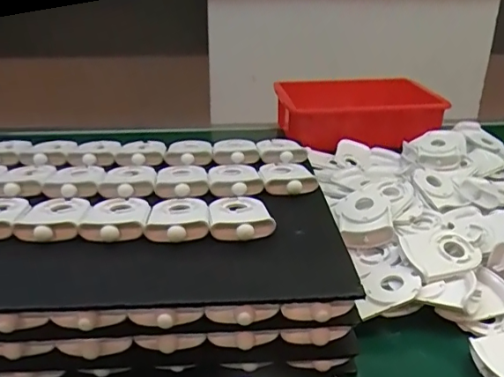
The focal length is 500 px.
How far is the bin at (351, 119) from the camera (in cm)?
100.1
